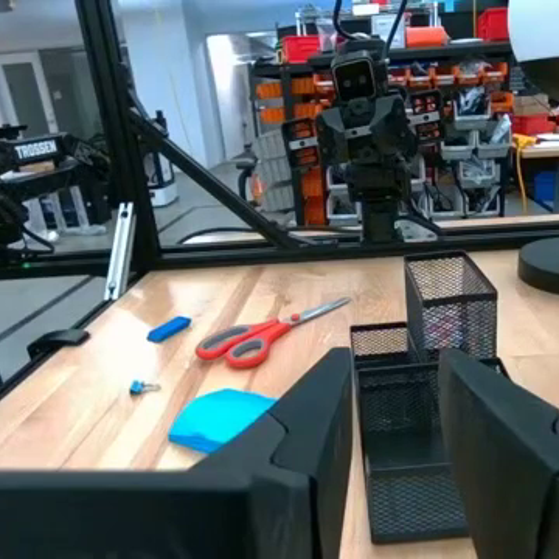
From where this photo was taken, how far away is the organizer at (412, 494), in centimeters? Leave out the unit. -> 30.6
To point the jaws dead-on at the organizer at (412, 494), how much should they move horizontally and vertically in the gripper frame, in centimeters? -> right 3.1, then down 17.4
